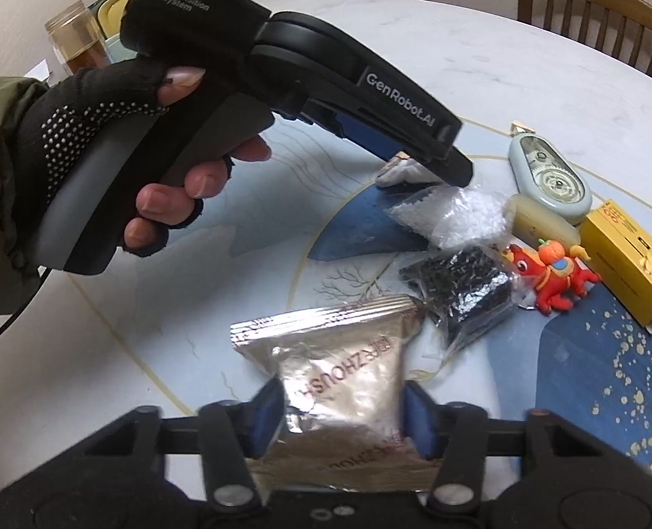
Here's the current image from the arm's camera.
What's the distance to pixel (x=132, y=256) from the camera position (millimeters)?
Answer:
261 mm
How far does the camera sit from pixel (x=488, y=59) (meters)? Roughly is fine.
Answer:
0.34 m
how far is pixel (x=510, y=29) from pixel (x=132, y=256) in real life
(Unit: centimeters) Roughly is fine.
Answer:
52 cm
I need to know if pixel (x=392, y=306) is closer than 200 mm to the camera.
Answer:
Yes
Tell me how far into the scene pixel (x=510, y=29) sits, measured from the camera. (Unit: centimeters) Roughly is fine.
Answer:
39 cm
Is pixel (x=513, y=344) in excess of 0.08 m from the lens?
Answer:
Yes
